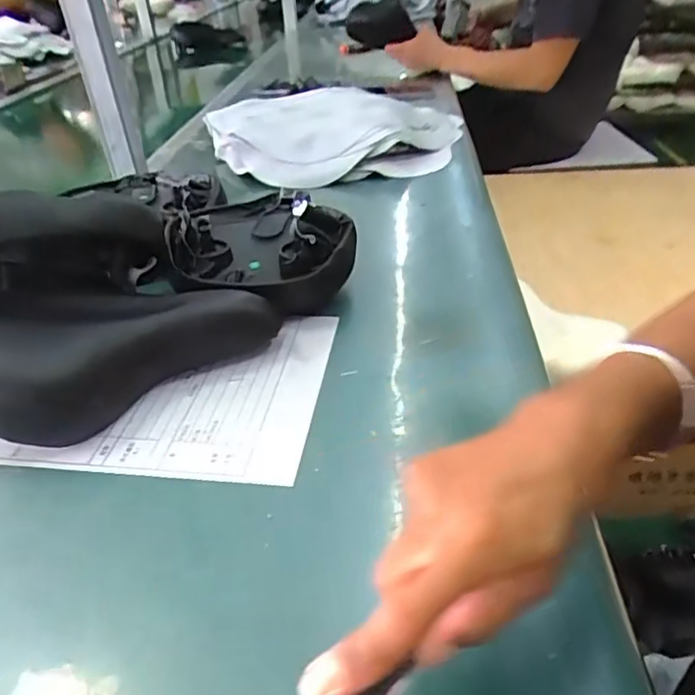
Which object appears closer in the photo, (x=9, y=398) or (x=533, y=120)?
(x=9, y=398)

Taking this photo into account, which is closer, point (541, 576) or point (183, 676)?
point (541, 576)

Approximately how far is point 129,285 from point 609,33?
1347 mm

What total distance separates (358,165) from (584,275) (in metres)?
0.656

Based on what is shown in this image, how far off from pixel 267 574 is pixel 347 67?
1579 millimetres

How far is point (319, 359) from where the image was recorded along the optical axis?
1.651ft

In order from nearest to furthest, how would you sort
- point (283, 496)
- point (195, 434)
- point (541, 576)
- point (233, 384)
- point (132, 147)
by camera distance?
point (541, 576)
point (283, 496)
point (195, 434)
point (233, 384)
point (132, 147)

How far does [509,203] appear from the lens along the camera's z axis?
120.1 centimetres

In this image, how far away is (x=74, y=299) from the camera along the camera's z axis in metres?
0.480

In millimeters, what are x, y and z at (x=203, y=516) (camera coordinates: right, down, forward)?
(-91, 107, 376)

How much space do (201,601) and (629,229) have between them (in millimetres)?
1306

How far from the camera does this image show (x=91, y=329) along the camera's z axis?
452 millimetres

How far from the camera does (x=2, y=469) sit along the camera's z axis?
417mm

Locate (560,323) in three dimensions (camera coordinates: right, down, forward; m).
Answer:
(0.293, -0.034, 0.819)

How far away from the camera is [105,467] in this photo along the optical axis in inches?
16.31

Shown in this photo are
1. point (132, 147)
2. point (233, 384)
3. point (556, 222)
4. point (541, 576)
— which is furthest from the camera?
point (556, 222)

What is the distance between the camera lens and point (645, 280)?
4.351 feet

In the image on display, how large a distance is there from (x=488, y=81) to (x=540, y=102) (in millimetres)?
129

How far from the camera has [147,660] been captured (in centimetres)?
30.2

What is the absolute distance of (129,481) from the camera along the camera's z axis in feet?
1.324

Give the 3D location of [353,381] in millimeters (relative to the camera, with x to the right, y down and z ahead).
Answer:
(5, 28, 484)

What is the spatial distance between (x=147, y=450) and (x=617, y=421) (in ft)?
1.015

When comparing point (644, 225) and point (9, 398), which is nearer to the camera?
point (9, 398)
